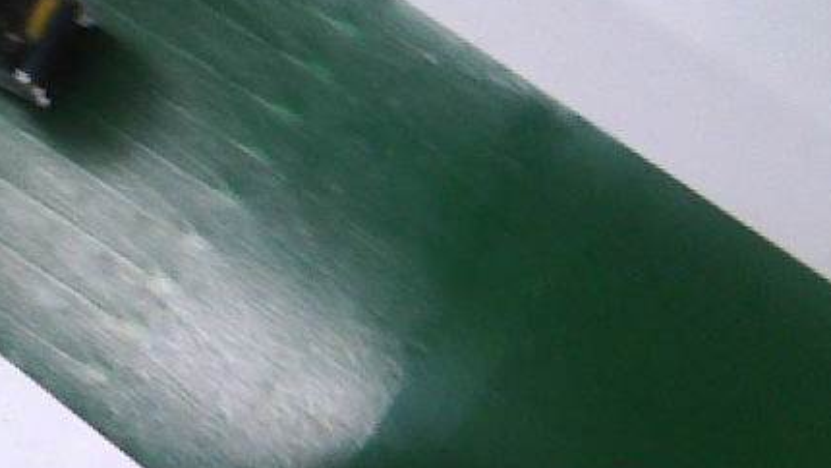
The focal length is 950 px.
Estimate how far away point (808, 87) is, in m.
0.330
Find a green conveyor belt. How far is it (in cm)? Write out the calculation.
Pixel: (362, 291)
Edge pixels: (137, 460), (467, 47)
Size in pixels = √((467 - 137)² + (460 - 47)²) = 529 px
Real size ≈ 14.4 cm
Distance = focal length × real size / size in pixels = 950 × 14.4 / 529 = 25.9 cm
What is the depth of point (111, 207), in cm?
26.3
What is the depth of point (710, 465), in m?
0.243
